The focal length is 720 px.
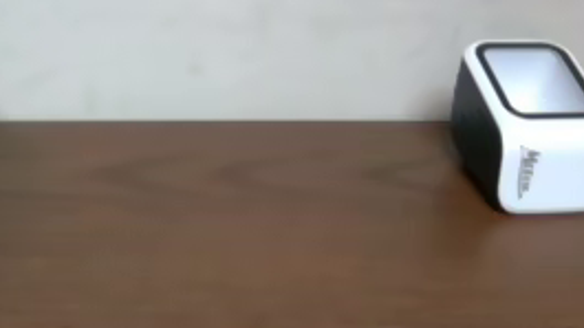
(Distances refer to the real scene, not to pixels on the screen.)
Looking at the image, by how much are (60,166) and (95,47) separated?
0.11 metres

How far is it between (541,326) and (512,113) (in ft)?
0.53

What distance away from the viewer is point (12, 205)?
18.78 inches

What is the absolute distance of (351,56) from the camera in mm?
621

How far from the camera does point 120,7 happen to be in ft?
1.89

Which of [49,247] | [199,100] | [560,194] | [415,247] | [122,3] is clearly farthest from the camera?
[199,100]

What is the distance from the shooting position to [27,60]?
1.915 feet

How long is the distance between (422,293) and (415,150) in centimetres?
20.0

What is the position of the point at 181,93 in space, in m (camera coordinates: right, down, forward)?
(-0.096, -0.059, 0.614)

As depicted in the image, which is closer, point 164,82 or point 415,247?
point 415,247

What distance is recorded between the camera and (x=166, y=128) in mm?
608

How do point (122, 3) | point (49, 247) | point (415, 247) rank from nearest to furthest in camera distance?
1. point (49, 247)
2. point (415, 247)
3. point (122, 3)

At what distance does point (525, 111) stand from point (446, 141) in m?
0.11

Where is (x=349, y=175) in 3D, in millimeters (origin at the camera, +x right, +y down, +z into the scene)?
(42, 9, 552)

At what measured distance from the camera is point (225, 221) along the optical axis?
479 mm

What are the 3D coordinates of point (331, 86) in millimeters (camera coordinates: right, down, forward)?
(32, -65, 630)

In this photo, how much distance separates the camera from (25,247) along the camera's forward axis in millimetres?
433

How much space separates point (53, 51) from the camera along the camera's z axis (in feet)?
1.91

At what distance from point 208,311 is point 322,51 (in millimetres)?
293

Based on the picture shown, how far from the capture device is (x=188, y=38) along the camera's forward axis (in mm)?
594

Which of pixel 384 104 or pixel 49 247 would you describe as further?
pixel 384 104

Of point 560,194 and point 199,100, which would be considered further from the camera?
point 199,100

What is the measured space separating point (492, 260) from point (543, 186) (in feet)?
0.26
